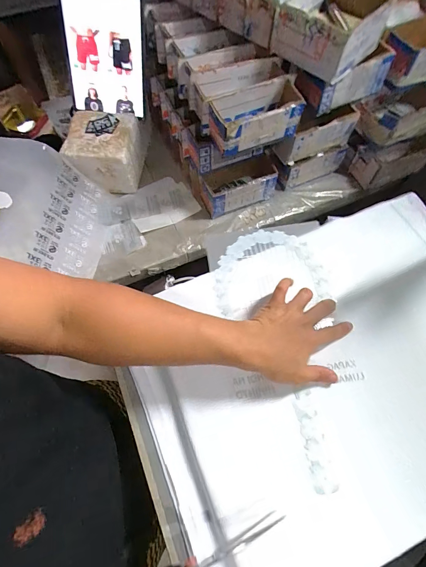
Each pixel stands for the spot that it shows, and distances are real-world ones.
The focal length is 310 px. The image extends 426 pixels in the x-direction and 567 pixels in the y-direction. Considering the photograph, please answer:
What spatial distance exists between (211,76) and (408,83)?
411mm

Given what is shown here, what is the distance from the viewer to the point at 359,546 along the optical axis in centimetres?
34.0

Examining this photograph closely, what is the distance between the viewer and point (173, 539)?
1.162 ft

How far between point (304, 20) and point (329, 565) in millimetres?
738

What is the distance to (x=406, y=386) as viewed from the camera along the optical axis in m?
0.42

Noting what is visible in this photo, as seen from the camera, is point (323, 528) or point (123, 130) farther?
point (123, 130)

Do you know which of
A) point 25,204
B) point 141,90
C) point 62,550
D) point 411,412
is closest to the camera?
point 62,550

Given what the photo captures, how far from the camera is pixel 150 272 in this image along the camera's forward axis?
0.66 metres

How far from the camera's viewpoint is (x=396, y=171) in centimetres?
69.6

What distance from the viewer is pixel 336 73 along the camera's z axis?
519mm

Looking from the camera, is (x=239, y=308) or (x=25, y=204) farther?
(x=25, y=204)

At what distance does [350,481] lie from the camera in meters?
0.37

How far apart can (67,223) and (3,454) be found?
0.49m

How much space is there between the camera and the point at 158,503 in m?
0.37

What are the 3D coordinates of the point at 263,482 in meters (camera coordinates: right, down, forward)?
(0.060, 0.237, 0.366)

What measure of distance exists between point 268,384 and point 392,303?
23.1 centimetres

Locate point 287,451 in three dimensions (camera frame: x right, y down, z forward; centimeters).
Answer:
(9.2, 20.6, 37.9)

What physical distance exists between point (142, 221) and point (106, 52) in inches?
12.77

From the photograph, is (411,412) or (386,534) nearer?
(386,534)

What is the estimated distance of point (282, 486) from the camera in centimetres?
36.4

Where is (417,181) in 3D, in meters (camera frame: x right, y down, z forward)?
(0.512, -0.257, 0.774)

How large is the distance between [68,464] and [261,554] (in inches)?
9.33

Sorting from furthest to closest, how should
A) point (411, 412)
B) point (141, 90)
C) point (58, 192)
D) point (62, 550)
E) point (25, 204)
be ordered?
point (141, 90) > point (58, 192) > point (25, 204) > point (411, 412) > point (62, 550)
